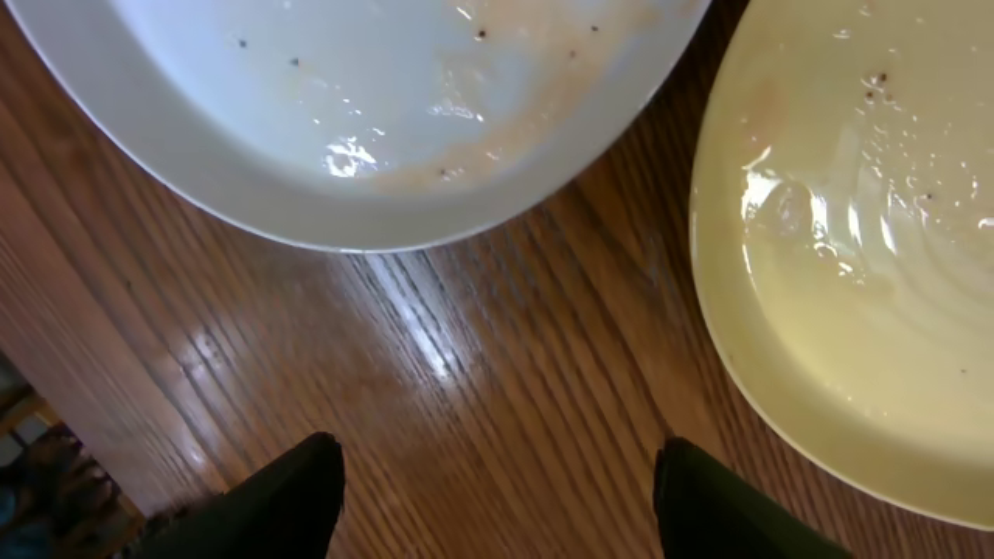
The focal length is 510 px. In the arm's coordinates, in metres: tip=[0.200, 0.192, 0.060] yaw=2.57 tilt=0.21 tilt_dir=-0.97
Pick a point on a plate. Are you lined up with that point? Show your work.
Plate: pixel (844, 202)
Spot straight below the gripper: (539, 310)
Gap right in the picture ~ 0.075 m
Gap up in the picture ~ 0.040 m
Picture right, in the arm's axes = (cos(yaw), sin(yaw)) = (cos(2.57), sin(2.57)) = (-0.841, 0.541)
Picture up, in the arm's axes = (-sin(yaw), cos(yaw)) = (-0.541, -0.841)
Move = gap right * picture right + gap up * picture up = 0.075 * (-0.841, 0.541) + 0.040 * (-0.541, -0.841) = (-0.085, 0.007) m
New position = tip + move = (0.200, 0.192) + (-0.085, 0.007) = (0.115, 0.199) m
Length of the move = sqrt((-0.085)**2 + 0.007**2) = 0.085 m
Lined up (within 0.02 m)? 0.085 >= 0.02, so no
